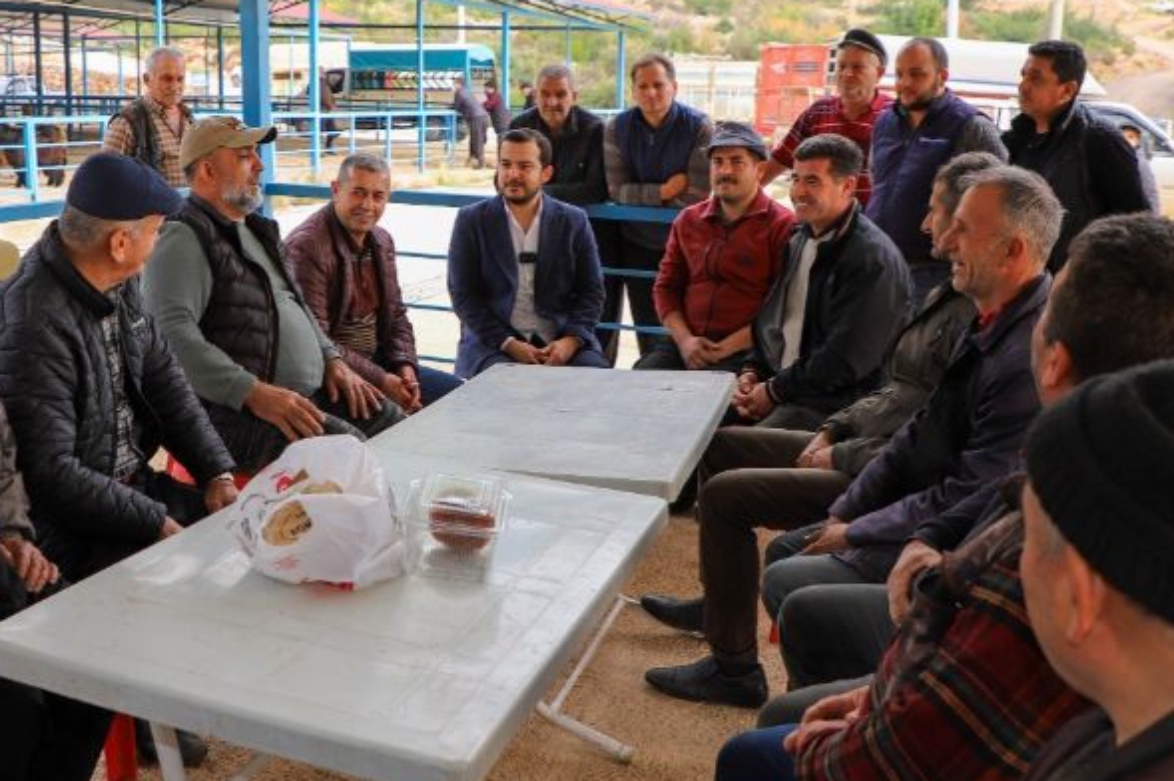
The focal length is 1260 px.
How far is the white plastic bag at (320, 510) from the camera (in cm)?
201.2
